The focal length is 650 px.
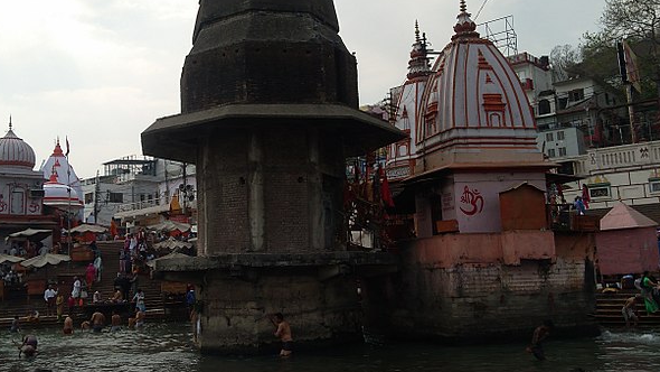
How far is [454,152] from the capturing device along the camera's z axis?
63.4 feet

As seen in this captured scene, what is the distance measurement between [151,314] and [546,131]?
30.8 meters

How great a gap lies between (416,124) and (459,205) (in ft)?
36.6

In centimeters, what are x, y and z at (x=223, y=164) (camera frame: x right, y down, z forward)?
(-278, -57, 1682)

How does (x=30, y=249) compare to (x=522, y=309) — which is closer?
(x=522, y=309)

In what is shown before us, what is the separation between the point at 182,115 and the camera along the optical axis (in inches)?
671

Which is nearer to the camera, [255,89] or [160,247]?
[255,89]

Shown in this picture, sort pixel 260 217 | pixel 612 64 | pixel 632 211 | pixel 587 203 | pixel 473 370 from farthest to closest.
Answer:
1. pixel 612 64
2. pixel 587 203
3. pixel 632 211
4. pixel 260 217
5. pixel 473 370

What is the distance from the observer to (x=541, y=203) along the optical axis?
17668 mm

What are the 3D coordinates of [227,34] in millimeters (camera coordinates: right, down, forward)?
(-2733, -4047, 17200)

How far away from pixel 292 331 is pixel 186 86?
7113mm

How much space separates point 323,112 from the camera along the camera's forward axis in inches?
631

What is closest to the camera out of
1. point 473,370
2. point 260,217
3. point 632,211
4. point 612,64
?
point 473,370

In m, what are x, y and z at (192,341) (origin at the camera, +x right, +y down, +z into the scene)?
(-4.10, 4.63, 19.47)

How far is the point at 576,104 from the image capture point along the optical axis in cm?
4969

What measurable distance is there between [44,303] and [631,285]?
82.7 feet

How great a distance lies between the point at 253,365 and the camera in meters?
14.7

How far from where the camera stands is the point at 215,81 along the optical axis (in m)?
16.9

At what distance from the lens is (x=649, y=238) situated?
921 inches

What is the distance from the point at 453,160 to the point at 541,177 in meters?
2.47

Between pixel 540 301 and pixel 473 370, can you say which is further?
pixel 540 301

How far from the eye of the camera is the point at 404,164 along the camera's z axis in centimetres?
2899

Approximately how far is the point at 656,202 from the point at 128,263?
85.9 feet
